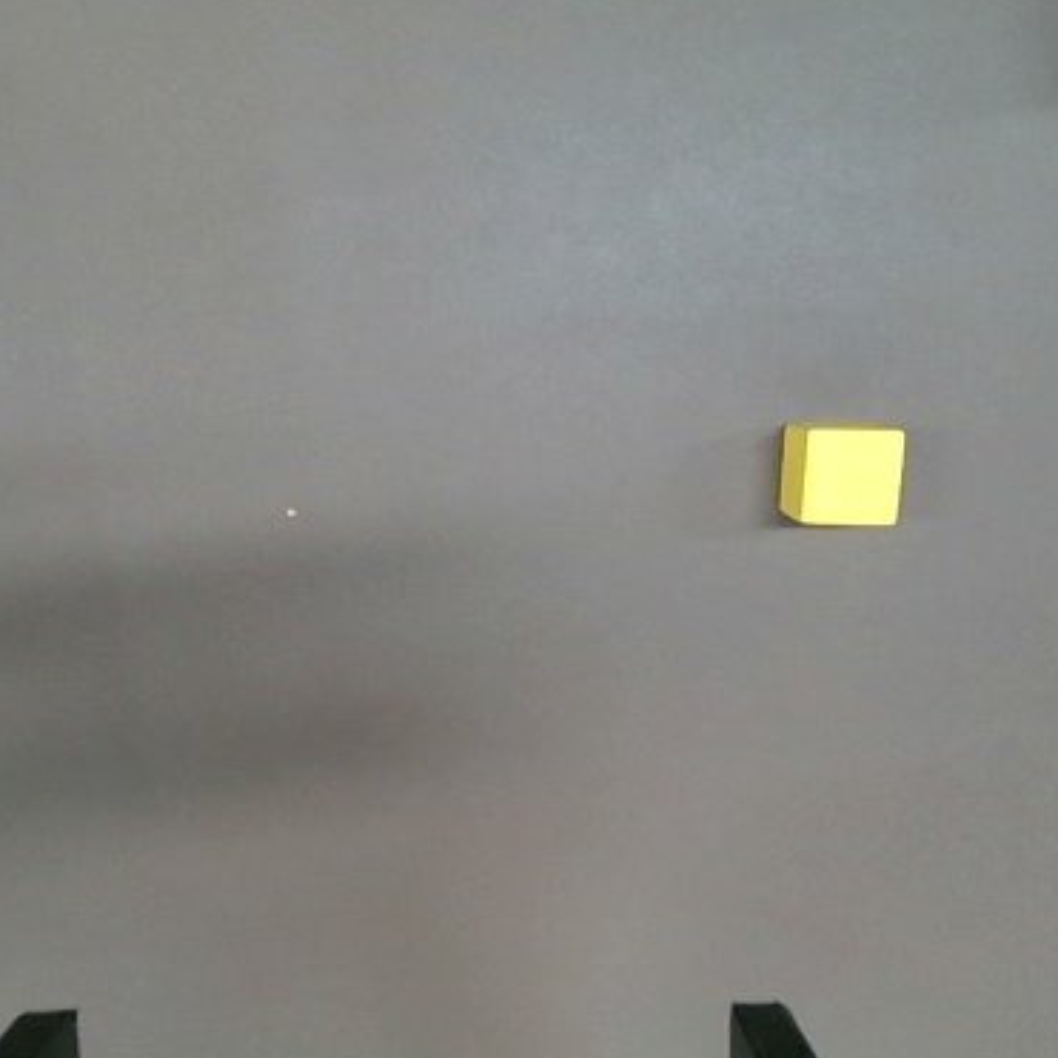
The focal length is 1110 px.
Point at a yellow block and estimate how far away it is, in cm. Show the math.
Pixel: (842, 474)
Edge pixels: (780, 473), (903, 478)
Apparent size = √((903 - 780)² + (478 - 473)²) = 123 px
Physical size ≈ 6.1 cm
Distance from the camera = focal length × physical size / apparent size = 1110 × 6.1 / 123 = 55.0 cm
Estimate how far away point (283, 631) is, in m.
0.633
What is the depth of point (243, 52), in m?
0.559
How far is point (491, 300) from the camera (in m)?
0.587
